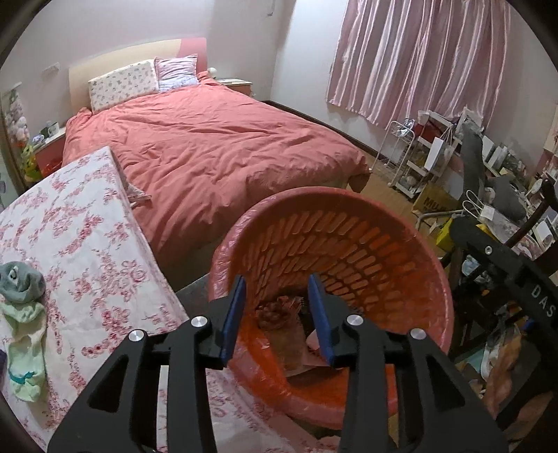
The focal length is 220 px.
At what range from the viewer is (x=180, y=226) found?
54.4 cm

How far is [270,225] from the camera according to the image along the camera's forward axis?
0.269 m

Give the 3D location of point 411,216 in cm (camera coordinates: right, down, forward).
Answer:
(109.8, -9.3, 152.2)

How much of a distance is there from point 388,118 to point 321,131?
1270mm

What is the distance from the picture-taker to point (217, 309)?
0.286ft

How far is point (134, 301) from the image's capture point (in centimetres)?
13.9

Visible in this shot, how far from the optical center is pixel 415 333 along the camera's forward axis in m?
0.062

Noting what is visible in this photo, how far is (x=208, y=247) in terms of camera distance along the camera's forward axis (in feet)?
2.068

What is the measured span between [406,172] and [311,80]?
1.644m

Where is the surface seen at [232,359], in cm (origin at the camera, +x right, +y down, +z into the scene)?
(-3.3, 9.7, 13.5)

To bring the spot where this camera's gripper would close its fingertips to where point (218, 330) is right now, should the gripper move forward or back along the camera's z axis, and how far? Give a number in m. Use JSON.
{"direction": "back", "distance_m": 0.055}

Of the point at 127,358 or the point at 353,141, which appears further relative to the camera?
the point at 353,141

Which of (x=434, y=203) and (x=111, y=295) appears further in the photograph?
(x=434, y=203)

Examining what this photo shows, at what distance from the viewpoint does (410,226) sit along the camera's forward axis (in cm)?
26.4

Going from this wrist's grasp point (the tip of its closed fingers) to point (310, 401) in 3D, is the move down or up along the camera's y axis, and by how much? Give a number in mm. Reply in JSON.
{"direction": "down", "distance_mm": 93}

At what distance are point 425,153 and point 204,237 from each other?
72.18 inches

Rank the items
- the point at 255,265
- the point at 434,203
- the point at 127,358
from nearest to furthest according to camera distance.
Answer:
the point at 127,358, the point at 255,265, the point at 434,203

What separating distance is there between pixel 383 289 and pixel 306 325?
0.515ft

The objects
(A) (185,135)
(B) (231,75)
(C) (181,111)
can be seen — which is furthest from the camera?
(B) (231,75)

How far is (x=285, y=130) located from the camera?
3.372 feet

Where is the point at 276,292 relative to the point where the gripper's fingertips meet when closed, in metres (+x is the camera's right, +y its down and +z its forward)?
(-0.002, 0.089, 0.275)

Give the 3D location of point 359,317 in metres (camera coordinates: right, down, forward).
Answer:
(0.032, 0.035, 0.076)

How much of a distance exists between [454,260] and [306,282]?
89.7 cm

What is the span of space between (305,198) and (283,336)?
25.5 cm

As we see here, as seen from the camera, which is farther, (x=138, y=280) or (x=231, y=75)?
(x=231, y=75)

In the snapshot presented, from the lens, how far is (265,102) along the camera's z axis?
283.8cm

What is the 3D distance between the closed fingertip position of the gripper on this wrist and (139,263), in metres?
0.128
